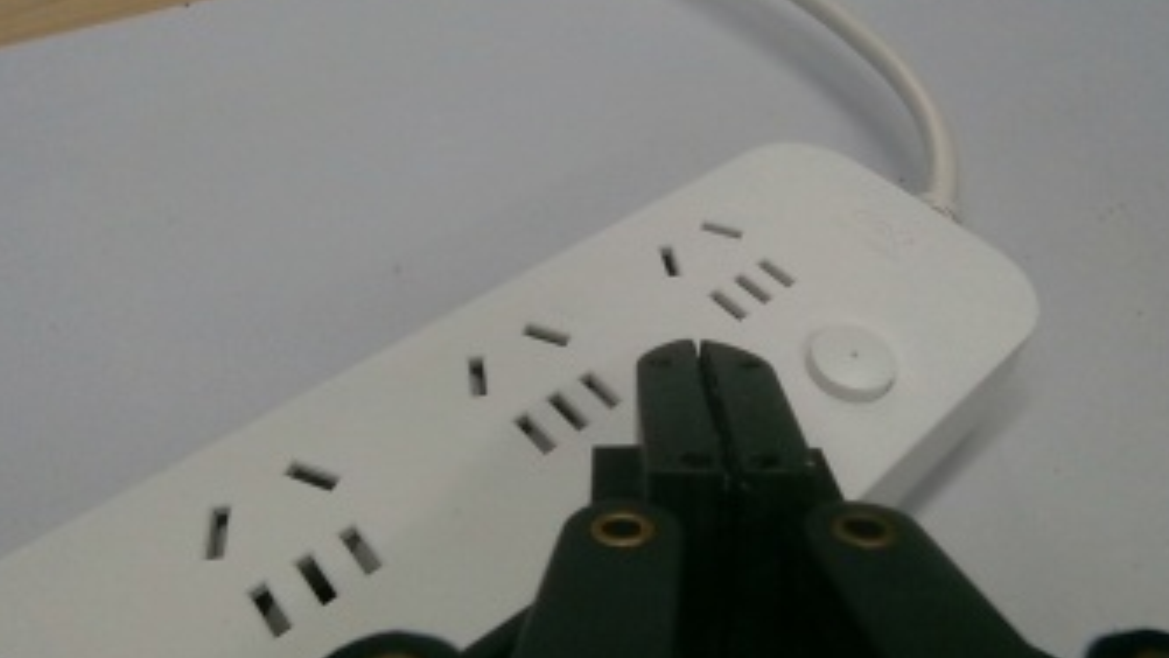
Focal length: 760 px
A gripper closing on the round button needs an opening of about 0.014 meters.
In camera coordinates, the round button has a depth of 0.123 meters.
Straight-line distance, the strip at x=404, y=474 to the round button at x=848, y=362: 0.071 meters.
